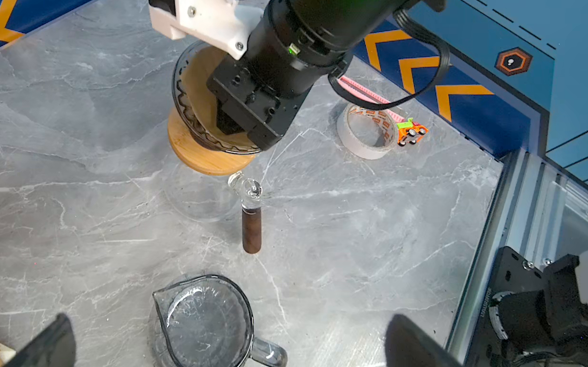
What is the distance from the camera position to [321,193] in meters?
0.483

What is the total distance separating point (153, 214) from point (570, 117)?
0.663 m

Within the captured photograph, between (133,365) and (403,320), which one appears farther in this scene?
(133,365)

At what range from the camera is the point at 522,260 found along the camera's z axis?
21.91 inches

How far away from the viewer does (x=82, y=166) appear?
0.370 m

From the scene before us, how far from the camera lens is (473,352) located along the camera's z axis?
0.468 meters

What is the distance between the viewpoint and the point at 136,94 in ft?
1.432

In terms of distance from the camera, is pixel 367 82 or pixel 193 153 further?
pixel 367 82

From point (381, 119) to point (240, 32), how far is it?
0.387 m

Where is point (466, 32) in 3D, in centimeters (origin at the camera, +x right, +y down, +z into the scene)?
(28.1, -24.1, 58.7)

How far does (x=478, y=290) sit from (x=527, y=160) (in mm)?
283

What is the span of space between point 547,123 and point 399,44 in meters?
0.268

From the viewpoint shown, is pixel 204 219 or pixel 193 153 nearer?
pixel 193 153

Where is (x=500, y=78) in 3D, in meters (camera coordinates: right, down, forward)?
(0.340, -0.172, 0.611)

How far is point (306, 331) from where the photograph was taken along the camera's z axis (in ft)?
1.321

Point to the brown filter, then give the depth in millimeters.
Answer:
(197, 78), 258 millimeters

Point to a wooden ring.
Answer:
[211,162]

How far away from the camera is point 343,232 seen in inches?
18.58

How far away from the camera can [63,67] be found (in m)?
0.410
